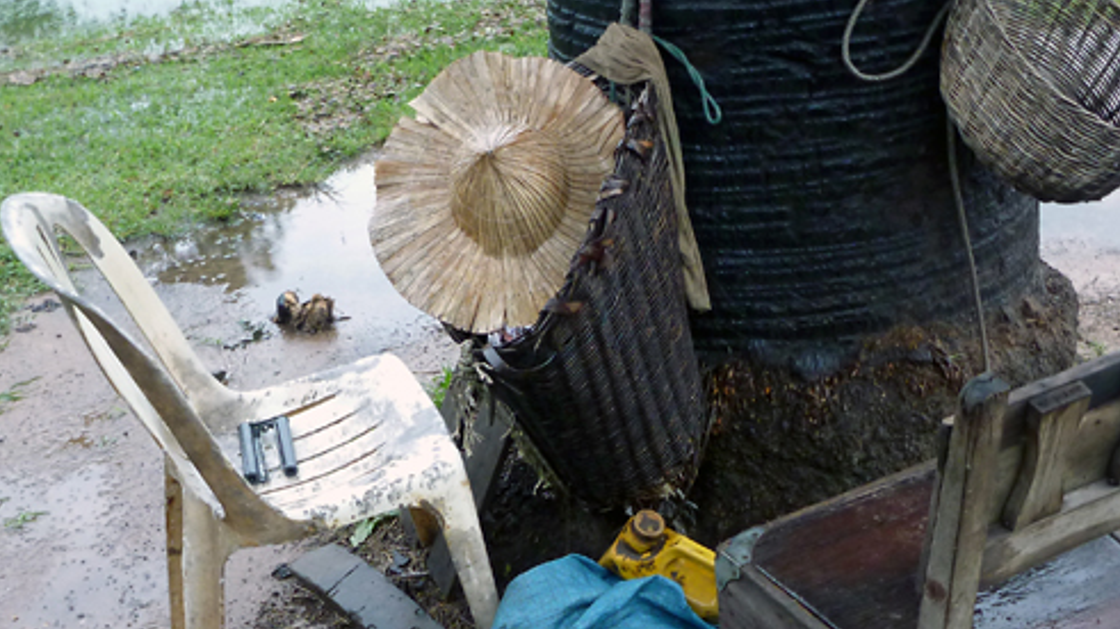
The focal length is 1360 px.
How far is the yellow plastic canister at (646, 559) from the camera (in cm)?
311.9
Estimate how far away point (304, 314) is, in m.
5.371
